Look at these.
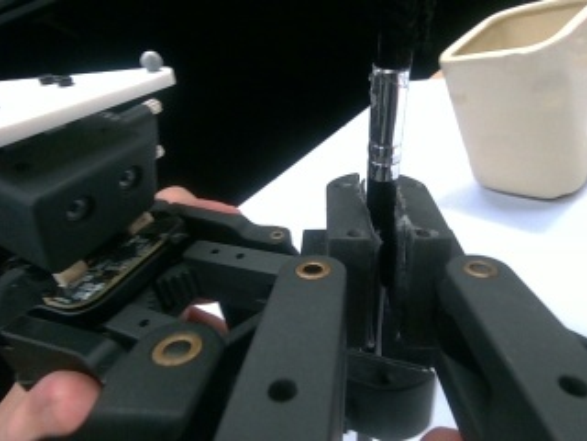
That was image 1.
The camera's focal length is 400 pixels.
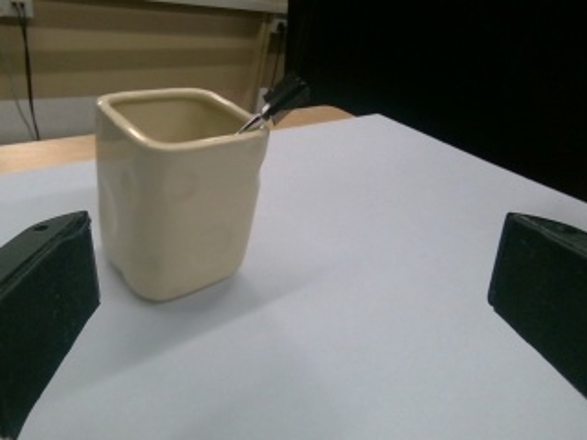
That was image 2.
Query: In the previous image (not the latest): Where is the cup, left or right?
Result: Right.
